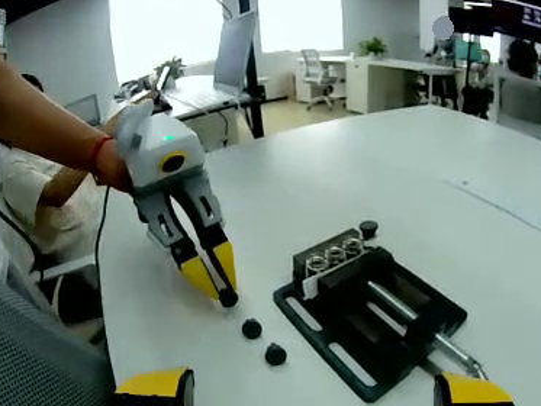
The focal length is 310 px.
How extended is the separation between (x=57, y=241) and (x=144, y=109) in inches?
30.60

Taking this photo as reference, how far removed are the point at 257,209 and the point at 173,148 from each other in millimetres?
228

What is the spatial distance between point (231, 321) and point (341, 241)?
0.140 m

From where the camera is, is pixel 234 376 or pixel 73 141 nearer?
pixel 234 376

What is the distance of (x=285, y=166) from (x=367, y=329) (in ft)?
1.429

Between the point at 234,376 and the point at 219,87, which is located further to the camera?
the point at 219,87

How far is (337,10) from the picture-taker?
14.984ft

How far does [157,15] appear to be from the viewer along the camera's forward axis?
3.605 meters

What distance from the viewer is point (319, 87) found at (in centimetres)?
429.2

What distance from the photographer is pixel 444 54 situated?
3470 millimetres

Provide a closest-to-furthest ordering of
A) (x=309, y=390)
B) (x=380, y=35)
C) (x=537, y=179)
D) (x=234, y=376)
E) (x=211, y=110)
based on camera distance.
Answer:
(x=309, y=390) → (x=234, y=376) → (x=537, y=179) → (x=211, y=110) → (x=380, y=35)

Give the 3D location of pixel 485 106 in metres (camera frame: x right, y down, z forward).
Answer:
(2.911, -1.428, 3.380)

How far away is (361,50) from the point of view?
3950 millimetres

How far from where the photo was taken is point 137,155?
265 mm

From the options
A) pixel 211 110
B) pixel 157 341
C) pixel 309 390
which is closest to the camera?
pixel 309 390

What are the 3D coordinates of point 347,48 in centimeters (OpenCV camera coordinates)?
(129.3, -279.9, 491.7)

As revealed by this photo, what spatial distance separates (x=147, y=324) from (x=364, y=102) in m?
3.925

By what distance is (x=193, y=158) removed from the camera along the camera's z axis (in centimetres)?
29.7

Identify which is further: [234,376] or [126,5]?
[126,5]

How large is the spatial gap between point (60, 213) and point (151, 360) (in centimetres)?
78.1

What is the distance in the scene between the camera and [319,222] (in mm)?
430

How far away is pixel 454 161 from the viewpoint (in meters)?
0.582

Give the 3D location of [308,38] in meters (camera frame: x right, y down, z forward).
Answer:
(0.554, -2.758, 4.598)
